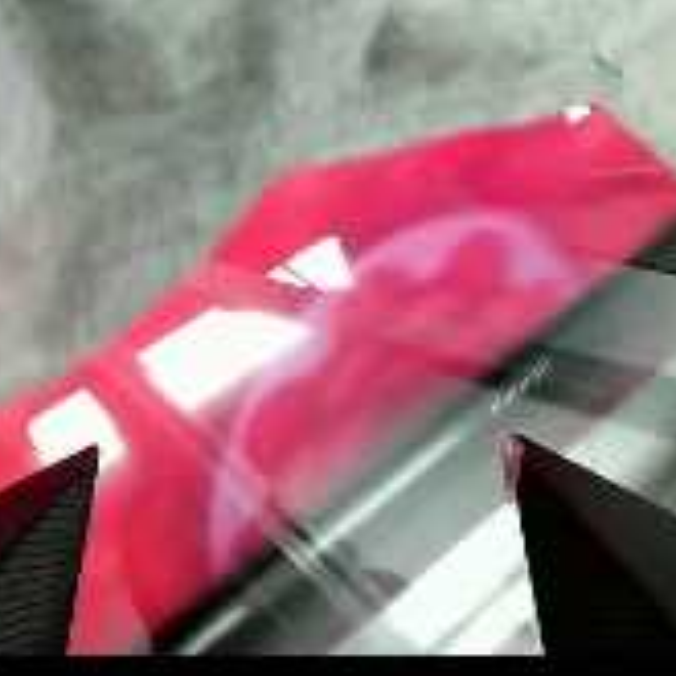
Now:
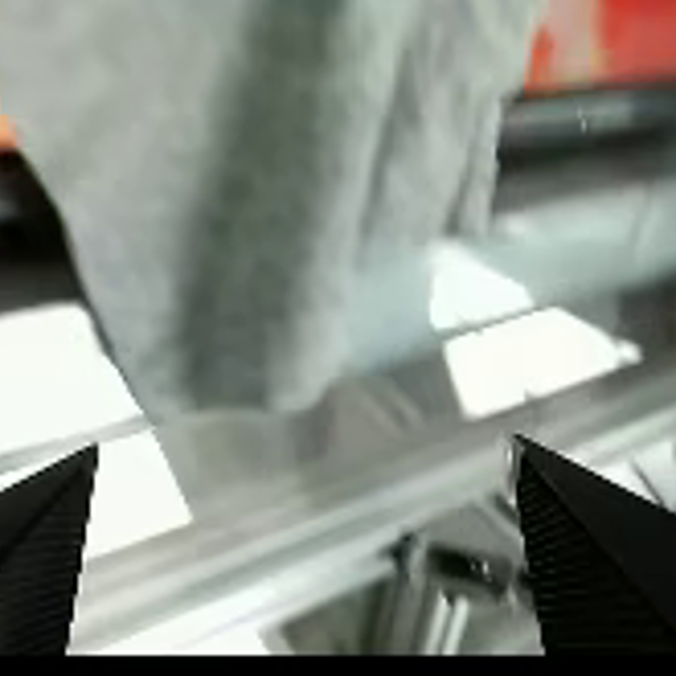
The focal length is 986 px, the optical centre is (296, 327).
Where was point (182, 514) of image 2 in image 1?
out of view
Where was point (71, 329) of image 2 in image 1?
out of view
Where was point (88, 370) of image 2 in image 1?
out of view
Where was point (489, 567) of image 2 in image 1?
out of view
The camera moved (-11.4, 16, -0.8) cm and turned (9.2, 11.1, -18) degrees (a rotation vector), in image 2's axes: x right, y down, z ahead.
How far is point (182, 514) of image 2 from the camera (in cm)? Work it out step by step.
Same point in image 1: out of view, so can't triangulate
Depth ≈ 29.2 cm
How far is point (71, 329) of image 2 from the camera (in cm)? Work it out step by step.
Same point in image 1: out of view, so can't triangulate
Depth ≈ 23.2 cm
